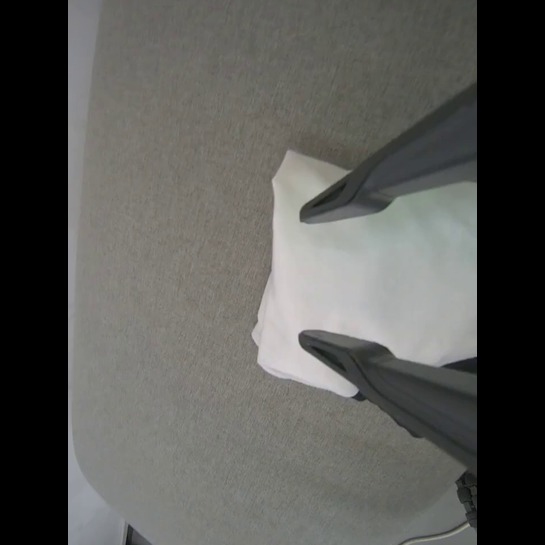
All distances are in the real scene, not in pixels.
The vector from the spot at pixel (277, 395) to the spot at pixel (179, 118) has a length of 10.2 inches.
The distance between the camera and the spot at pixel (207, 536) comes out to 13.8 inches.
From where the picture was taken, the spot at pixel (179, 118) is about 9.5 inches away.
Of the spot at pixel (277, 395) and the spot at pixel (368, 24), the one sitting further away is the spot at pixel (277, 395).
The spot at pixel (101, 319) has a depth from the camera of 13.8 inches.
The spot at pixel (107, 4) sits 10.5 inches from the camera.
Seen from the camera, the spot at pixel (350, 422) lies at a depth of 9.3 inches.
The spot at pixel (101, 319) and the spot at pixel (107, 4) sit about 13.5 inches from each other.
